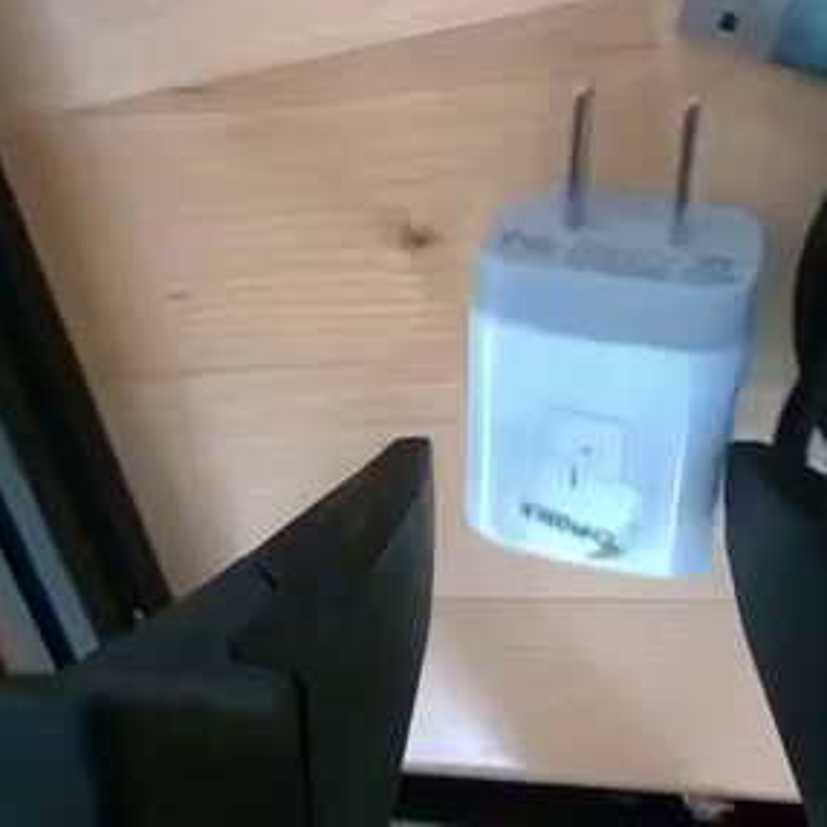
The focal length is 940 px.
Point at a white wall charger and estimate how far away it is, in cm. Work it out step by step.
Position in the image: (614, 307)
Opposite edges: (471, 306), (748, 352)
Size in the image = sqrt((748 - 471)^2 + (352 - 306)^2) = 281 px
Physical size: about 3.0 cm
Distance from the camera = focal length * physical size / size in the image = 940 * 3.0 / 281 = 10.0 cm
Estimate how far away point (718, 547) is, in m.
0.140
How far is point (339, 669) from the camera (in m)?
0.066
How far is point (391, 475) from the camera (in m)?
0.092
